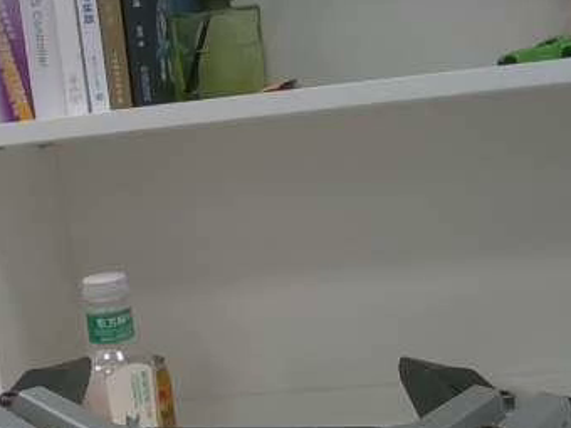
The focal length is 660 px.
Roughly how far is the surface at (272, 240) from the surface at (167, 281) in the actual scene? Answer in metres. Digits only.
0.136
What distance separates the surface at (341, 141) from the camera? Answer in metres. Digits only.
0.769
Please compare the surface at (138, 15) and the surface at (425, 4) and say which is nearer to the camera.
surface at (138, 15)
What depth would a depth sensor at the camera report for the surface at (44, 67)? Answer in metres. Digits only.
0.575
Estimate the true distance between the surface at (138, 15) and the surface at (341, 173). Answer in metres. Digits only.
0.310
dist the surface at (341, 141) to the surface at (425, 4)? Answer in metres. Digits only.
0.176
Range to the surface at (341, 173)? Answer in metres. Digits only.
0.774
